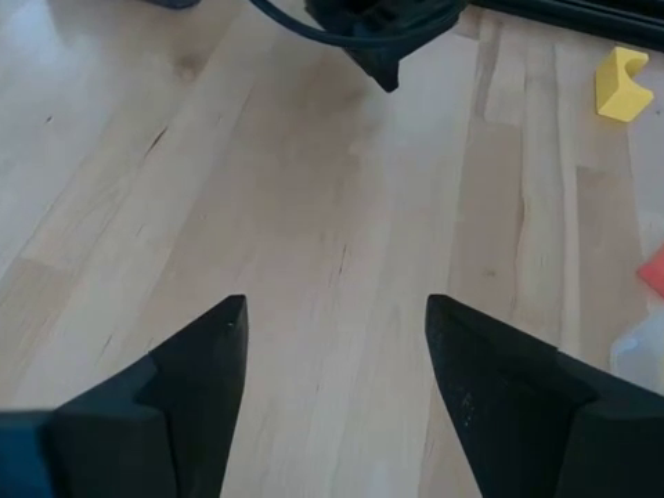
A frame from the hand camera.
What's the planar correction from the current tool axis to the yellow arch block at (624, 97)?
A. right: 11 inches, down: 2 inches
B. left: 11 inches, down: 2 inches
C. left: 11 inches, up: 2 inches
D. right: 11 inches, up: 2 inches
D
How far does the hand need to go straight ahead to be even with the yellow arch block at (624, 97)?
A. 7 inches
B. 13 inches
B
